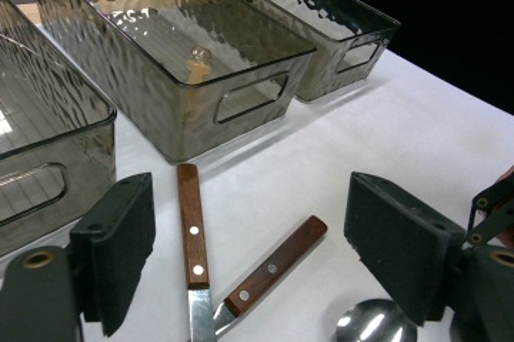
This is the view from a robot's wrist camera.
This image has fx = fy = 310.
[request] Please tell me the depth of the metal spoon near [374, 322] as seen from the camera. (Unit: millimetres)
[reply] ~176 mm.
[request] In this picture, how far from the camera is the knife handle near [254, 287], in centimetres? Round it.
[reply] ~19 cm.
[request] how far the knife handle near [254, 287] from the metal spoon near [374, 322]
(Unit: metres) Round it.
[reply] ~0.07 m.
